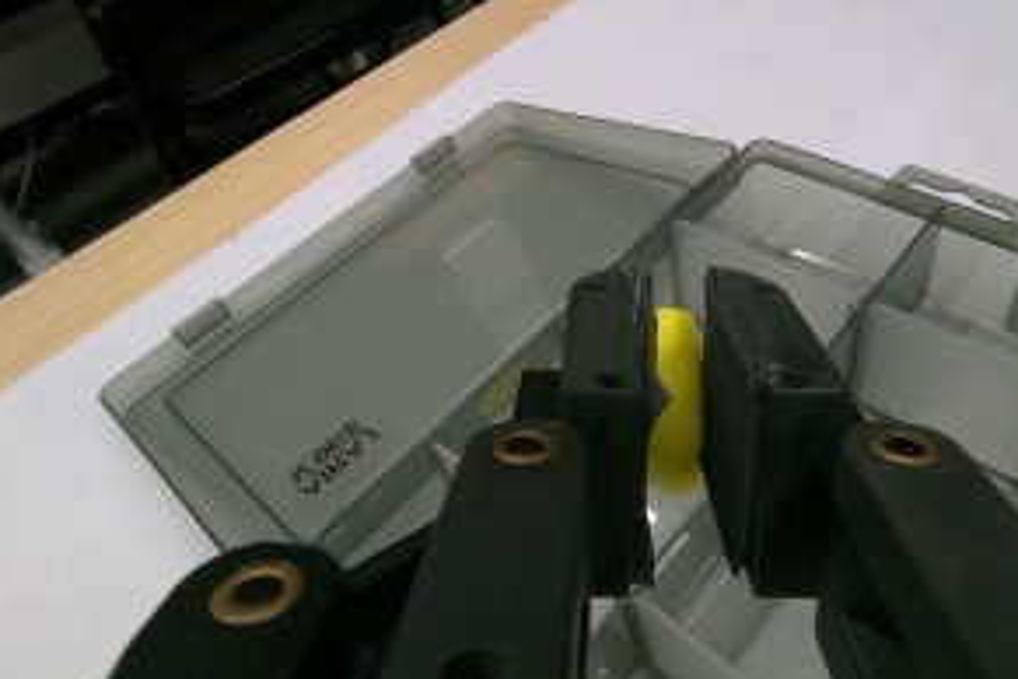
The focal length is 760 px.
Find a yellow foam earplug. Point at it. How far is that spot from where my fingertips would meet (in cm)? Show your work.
Where the fingertips would meet: pixel (686, 346), depth ≈ 11.2 cm
Yellow foam earplug: pixel (676, 351), depth ≈ 9.7 cm
Forward = object depth − fingertip depth = 9.7 − 11.2 = -1.5 cm
Right of the fingertips ≈ -0.3 cm
Down from the fingertips ≈ 0.0 cm
Total distance = √(forward² + right² + down²) = √((-1.5)² + (-0.3)² + 0.0²) = 1.5 cm
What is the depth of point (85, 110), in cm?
172.3
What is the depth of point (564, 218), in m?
0.300
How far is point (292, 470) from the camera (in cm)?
23.7
